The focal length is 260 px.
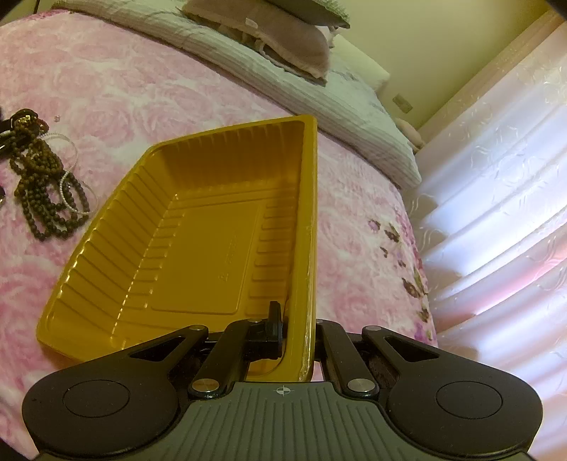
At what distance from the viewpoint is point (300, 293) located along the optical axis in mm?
108

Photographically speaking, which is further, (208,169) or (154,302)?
(208,169)

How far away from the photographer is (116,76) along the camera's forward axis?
367 mm

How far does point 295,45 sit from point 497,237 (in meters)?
1.095

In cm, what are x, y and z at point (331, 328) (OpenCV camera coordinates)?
(1.7, 3.1, 9.3)

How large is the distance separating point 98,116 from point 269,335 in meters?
0.432

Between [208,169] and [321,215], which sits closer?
[208,169]

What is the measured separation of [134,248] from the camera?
216 mm

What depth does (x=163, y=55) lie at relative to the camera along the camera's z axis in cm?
49.5

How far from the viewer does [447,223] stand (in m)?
1.223

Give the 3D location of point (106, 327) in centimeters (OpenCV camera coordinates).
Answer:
(-14.1, 6.6, 16.8)

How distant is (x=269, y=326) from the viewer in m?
0.095

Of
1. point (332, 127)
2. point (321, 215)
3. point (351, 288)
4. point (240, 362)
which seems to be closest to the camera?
point (240, 362)

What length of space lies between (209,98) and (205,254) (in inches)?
17.75

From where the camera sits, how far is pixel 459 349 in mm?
851

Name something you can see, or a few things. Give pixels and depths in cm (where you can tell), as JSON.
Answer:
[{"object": "beads", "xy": [43, 193]}, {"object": "yellow plastic tray", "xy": [198, 227], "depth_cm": 23.7}]

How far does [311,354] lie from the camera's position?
9.0 centimetres

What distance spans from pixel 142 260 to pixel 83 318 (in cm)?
8.4
